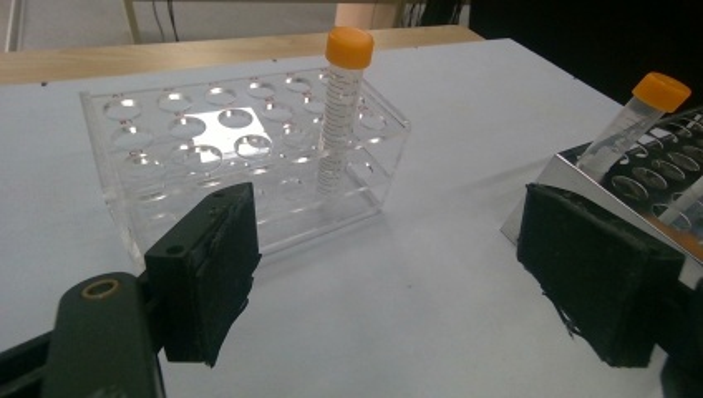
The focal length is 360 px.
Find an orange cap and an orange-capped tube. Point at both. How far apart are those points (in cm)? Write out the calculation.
Orange cap: at (350, 42), depth ≈ 15.4 cm
Orange-capped tube: at (660, 93), depth ≈ 17.3 cm
Difference across the image ≈ 15.2 cm
Depth difference = 17.3 - 15.4 = 1.9 cm
Total distance = √(difference across the image² + depth difference²) = √(15.2² + 1.9²) = 15.3 cm
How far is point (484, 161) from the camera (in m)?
0.321
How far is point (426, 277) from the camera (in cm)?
22.3
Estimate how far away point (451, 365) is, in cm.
18.7
